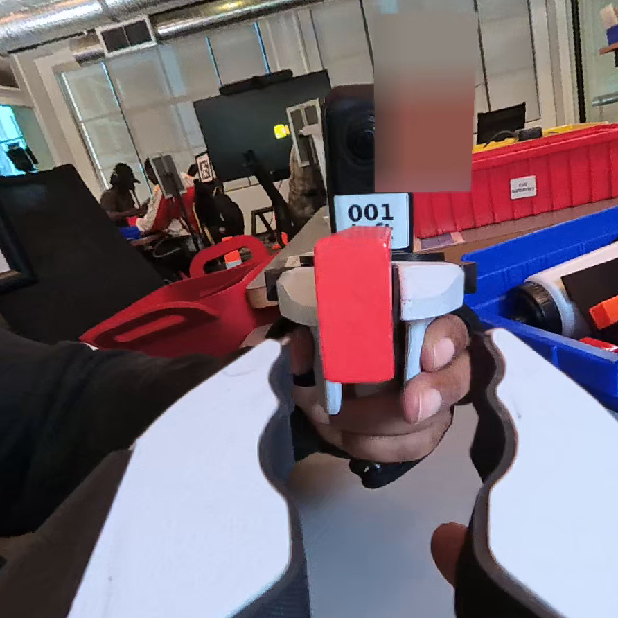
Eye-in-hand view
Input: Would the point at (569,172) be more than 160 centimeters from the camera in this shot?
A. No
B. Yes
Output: A
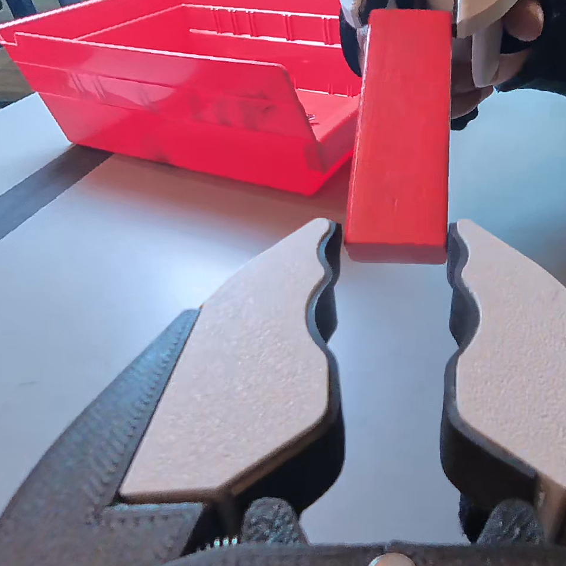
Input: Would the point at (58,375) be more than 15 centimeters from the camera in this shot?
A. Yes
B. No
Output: A
